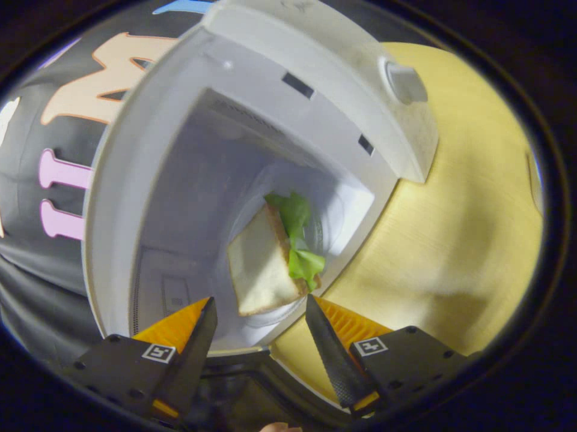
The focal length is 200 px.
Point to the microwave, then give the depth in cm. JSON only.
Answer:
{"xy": [255, 120], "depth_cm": 11.3}

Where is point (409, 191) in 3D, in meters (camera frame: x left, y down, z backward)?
(-0.148, -0.034, -0.199)

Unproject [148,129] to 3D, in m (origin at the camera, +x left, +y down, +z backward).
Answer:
(0.065, -0.049, -0.066)

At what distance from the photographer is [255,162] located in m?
0.349

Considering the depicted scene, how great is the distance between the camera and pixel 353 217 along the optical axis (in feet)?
0.644

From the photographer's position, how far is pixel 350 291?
0.702 feet

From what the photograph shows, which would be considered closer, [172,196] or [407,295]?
[407,295]

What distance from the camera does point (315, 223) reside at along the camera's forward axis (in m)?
0.222

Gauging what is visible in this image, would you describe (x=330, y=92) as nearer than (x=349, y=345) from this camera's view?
No

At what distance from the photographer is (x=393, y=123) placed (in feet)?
0.368

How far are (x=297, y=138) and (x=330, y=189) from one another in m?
0.106

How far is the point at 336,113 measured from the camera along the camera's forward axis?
0.382 ft

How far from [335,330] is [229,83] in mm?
165

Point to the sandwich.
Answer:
(272, 258)

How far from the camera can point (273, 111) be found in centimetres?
9.8

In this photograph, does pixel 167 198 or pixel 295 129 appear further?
pixel 167 198

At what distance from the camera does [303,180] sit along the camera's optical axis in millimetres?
245

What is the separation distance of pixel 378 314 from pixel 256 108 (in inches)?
9.59
